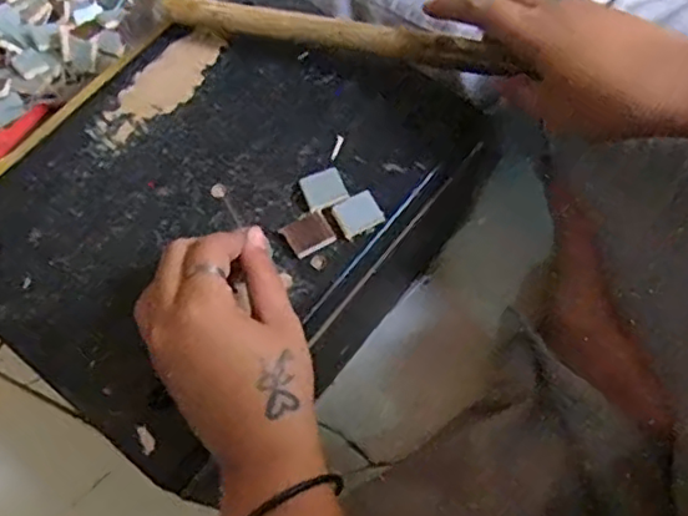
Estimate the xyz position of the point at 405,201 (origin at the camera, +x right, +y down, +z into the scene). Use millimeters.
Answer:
(36, -33, 408)

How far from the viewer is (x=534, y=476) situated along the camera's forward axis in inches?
15.52

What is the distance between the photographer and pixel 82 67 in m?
0.551

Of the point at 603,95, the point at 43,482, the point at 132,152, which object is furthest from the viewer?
the point at 43,482

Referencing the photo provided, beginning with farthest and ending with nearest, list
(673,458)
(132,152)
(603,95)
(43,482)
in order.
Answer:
(43,482)
(132,152)
(673,458)
(603,95)

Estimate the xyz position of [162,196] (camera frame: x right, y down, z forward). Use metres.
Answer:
(-0.105, -0.036, 0.415)

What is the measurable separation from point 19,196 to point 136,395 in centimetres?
14.6

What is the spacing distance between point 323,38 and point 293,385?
0.212 metres

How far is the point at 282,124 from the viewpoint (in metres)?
0.430

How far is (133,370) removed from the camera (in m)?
0.373

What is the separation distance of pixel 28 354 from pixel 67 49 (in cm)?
27.3

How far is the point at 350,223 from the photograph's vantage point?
39.7 cm

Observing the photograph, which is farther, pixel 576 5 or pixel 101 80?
pixel 101 80

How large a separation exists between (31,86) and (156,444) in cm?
32.4

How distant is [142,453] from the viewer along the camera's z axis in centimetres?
35.8

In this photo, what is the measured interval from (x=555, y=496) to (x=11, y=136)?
1.343ft

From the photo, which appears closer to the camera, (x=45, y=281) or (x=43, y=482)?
(x=45, y=281)

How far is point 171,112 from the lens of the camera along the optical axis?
0.439 meters

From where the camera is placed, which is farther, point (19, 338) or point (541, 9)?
point (19, 338)

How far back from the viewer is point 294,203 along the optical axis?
40.8 cm

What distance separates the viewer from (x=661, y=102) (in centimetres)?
32.3

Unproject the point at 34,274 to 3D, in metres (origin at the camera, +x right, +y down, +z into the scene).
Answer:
(-0.172, 0.009, 0.400)

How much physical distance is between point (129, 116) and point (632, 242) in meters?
0.317
